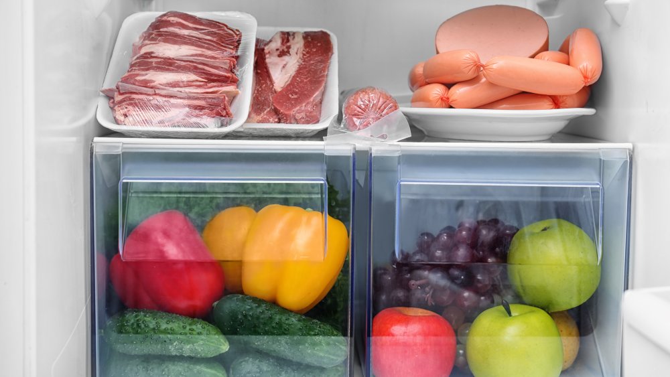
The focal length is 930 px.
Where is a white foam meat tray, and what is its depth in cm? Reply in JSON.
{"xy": [124, 62], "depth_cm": 88.0}
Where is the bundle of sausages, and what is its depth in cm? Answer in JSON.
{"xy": [508, 69], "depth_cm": 81.1}
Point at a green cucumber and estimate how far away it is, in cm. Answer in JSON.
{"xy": [279, 331], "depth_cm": 79.9}
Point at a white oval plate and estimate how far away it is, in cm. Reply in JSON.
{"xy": [492, 122], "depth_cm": 83.4}
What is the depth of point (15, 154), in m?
0.692
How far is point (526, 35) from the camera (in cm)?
88.9
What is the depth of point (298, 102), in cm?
88.1
